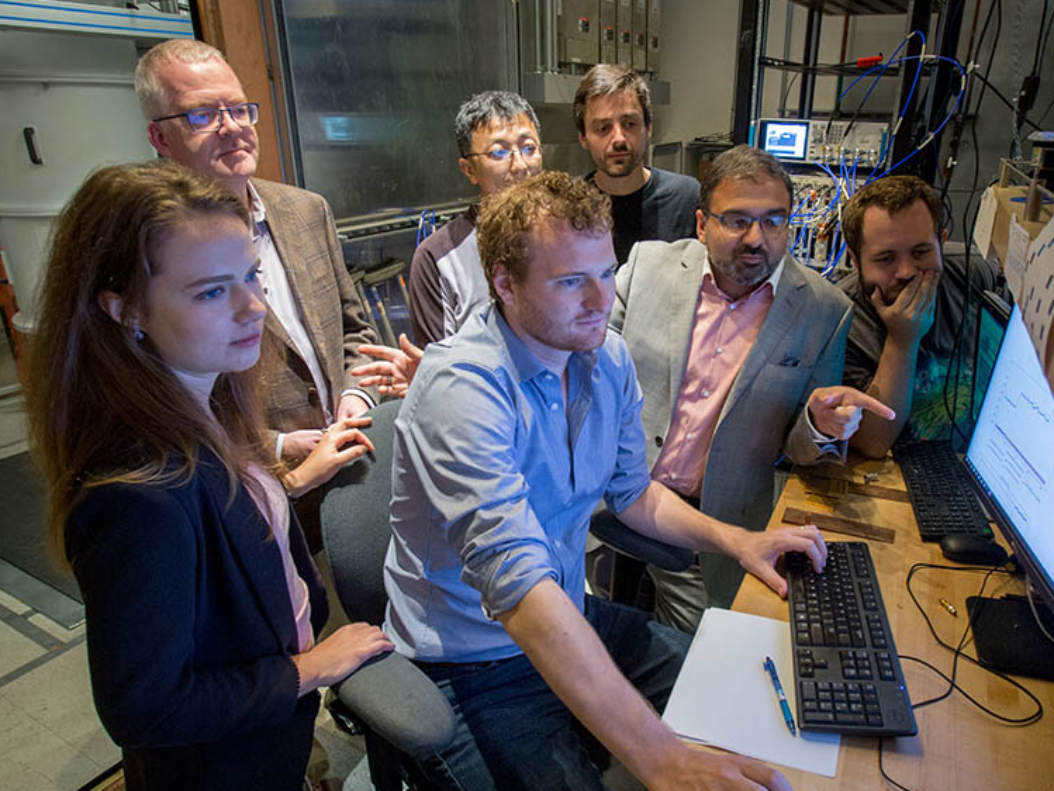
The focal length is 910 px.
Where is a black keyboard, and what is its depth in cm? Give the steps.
Position in the image: (846, 648)
Opposite edges: (829, 543), (866, 735)
Apparent size = √((866 − 829)² + (735 − 543)²) = 196 px
Actual size ≈ 30.5 cm
Distance = focal length × actual size / apparent size = 910 × 30.5 / 196 = 141.6 cm
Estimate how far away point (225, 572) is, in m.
1.299
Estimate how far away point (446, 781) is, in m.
1.431
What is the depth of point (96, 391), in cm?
127.8
